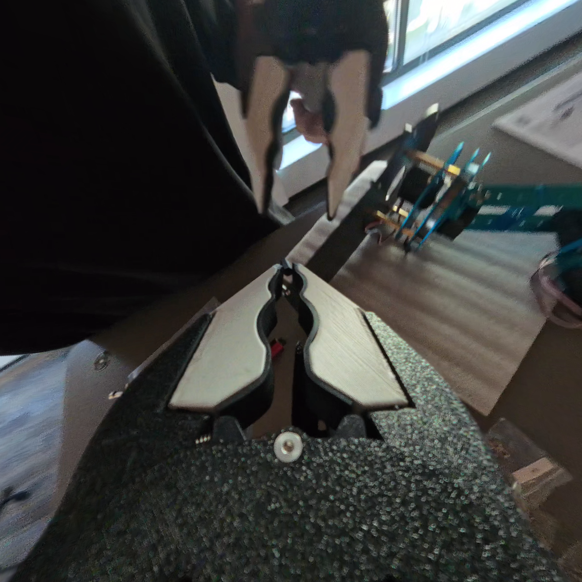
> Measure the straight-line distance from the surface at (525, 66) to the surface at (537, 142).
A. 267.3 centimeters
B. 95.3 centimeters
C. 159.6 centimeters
A
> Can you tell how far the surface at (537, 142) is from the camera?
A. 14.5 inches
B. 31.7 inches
A
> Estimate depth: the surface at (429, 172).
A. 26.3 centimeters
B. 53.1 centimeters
A
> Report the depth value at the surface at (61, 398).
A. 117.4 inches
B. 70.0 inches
B
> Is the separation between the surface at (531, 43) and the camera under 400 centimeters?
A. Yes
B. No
A
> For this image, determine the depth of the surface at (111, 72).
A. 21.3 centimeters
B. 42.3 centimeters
A
